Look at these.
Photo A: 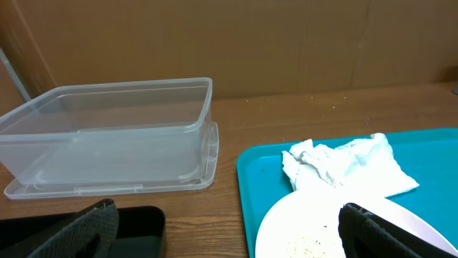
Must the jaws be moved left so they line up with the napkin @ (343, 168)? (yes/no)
No
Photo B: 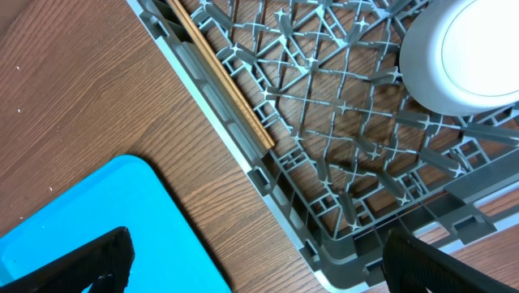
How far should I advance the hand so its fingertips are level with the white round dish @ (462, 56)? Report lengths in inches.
5.9 inches
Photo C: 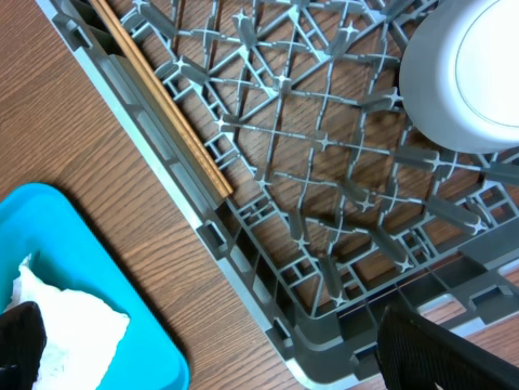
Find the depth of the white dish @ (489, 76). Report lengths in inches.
8.2 inches
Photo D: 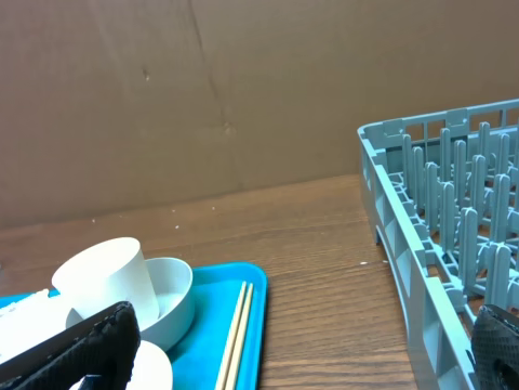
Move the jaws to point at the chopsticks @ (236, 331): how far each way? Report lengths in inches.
2.6 inches left / 7.4 inches down
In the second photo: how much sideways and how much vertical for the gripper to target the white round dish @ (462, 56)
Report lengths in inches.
6.5 inches right / 1.9 inches up
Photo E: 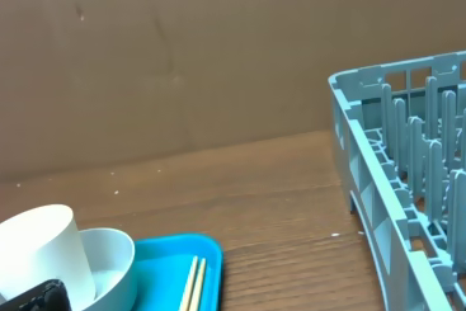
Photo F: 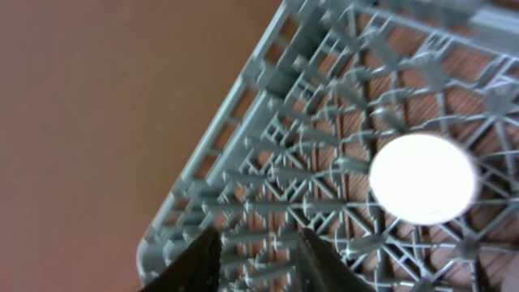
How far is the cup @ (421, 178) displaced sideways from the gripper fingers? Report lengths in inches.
4.3 inches right
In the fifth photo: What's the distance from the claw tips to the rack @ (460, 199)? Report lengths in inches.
9.3 inches
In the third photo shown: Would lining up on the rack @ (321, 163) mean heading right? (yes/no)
Yes
